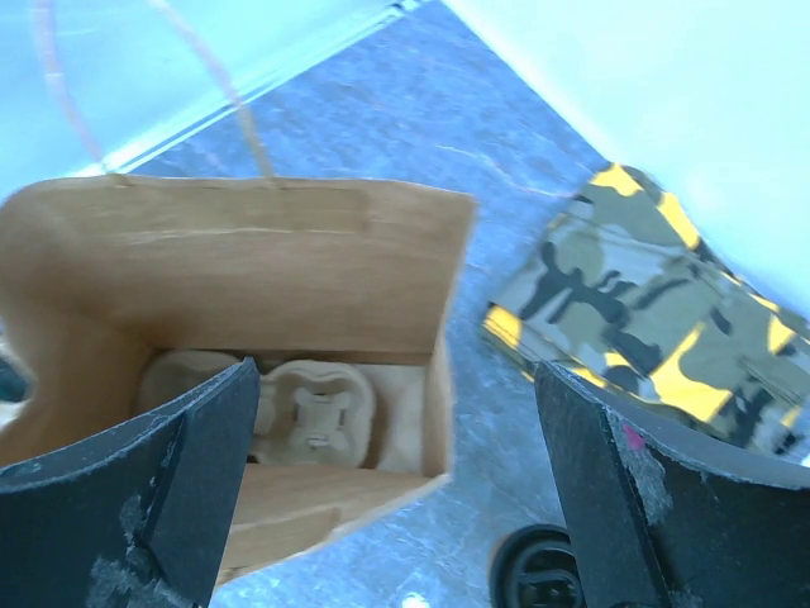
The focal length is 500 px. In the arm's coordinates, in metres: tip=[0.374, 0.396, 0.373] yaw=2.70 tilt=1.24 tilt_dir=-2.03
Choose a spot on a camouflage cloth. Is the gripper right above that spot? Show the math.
Camouflage cloth: at (623, 298)
Spot straight below the gripper: (387, 459)
Error right in the picture ≈ 0.240 m
Error up in the picture ≈ 0.151 m
Picture right, in the arm's axes = (cos(yaw), sin(yaw)) = (cos(2.70), sin(2.70)) = (-0.904, 0.427)
Picture up, in the arm's axes = (-sin(yaw), cos(yaw)) = (-0.427, -0.904)
Move = error right × picture right + error up × picture up = 0.240 × (-0.904, 0.427) + 0.151 × (-0.427, -0.904) = (-0.281, -0.034) m
Goal = tip + move = (0.374, 0.396) + (-0.281, -0.034) = (0.093, 0.362) m
Length of the move = √((-0.281)² + (-0.034)²) = 0.283 m
Lined up (within 0.02 m)? 0.283 ≥ 0.02, so no
